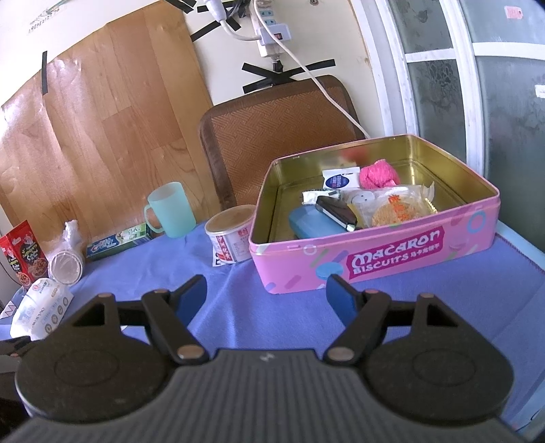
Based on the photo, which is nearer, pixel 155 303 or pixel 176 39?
pixel 155 303

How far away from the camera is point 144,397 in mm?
39

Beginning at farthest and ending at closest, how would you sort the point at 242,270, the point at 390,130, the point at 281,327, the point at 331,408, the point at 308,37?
the point at 390,130, the point at 308,37, the point at 242,270, the point at 281,327, the point at 331,408

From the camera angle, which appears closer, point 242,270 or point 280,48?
point 242,270

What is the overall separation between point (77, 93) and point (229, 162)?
0.428 m

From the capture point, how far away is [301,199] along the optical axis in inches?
18.28

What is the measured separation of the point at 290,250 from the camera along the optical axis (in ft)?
0.804

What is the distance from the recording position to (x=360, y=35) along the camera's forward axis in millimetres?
489

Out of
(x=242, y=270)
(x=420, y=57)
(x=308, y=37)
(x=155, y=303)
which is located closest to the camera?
(x=155, y=303)

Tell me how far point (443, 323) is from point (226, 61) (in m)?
0.585

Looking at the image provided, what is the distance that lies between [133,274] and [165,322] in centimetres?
41.3

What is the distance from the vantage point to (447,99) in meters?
0.383

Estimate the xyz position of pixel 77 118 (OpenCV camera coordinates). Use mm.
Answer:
(-455, -246, 459)

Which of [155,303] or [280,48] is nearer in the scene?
[155,303]

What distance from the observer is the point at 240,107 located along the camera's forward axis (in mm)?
510

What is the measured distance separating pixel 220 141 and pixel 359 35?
44.9 cm

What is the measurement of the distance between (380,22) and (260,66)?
331mm

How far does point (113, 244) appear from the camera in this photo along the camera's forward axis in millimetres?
532

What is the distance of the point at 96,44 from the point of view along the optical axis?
0.391 metres

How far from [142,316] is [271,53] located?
0.542 meters

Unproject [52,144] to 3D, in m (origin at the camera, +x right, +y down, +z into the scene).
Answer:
(-0.552, -0.194, 0.466)

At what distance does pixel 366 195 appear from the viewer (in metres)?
0.348

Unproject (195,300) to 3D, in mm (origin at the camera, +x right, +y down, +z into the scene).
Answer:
(-33, 38, 112)
